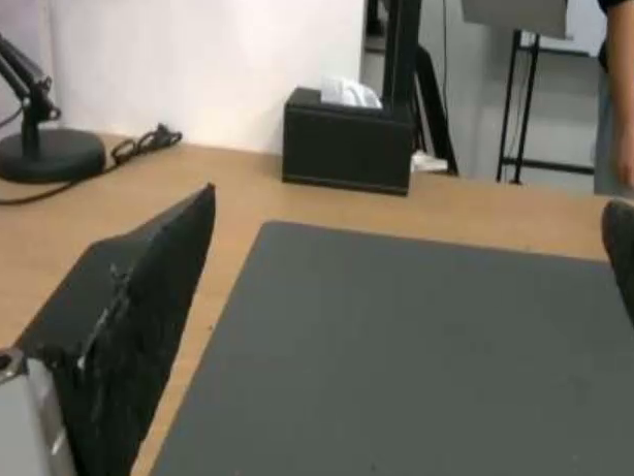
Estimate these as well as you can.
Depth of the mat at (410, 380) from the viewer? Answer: That's 43.0 cm.
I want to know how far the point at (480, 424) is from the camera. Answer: It's roughly 39.0 cm from the lens.
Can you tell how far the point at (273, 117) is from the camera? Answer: Its depth is about 89.5 cm.
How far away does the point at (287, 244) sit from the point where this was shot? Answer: Roughly 61.8 cm from the viewpoint.
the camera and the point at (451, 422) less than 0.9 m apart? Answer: Yes
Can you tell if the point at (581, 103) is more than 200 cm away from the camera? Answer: Yes
